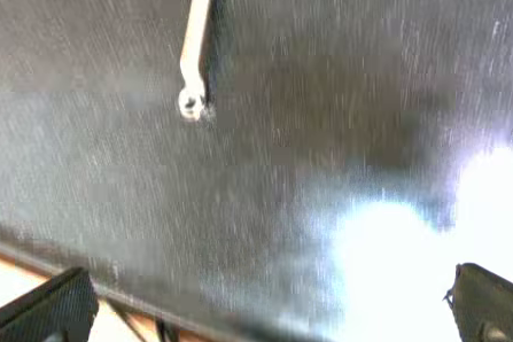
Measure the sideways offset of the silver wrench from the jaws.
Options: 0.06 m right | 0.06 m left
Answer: 0.06 m left
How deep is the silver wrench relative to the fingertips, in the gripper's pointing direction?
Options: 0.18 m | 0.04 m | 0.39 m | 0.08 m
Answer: 0.18 m
